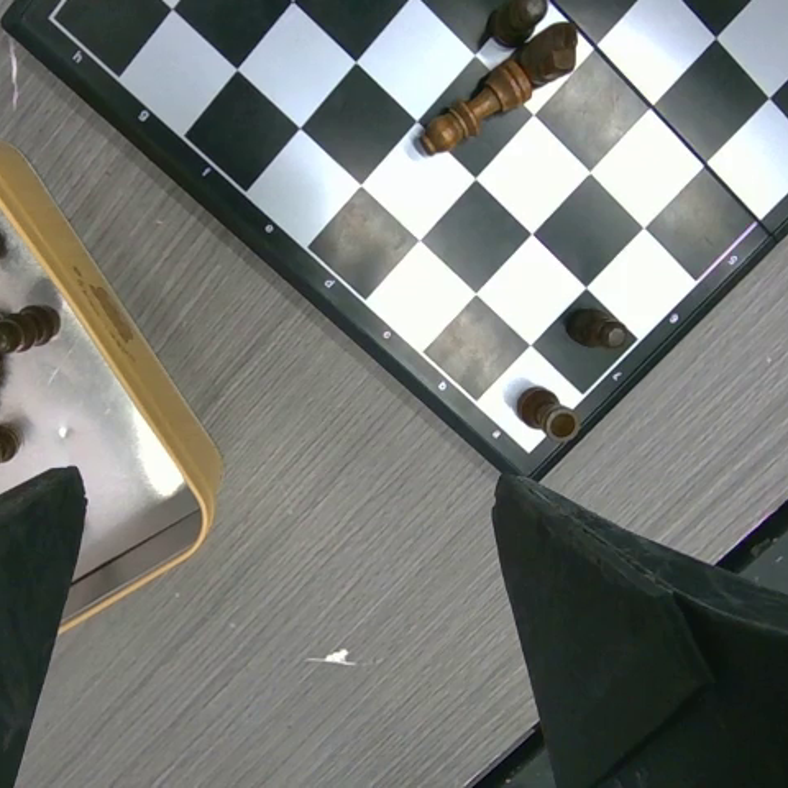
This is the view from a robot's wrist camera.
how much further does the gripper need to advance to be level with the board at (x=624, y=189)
0.158 meters

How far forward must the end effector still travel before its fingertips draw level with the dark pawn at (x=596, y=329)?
0.112 meters

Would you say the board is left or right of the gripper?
right

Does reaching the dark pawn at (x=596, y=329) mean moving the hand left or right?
right

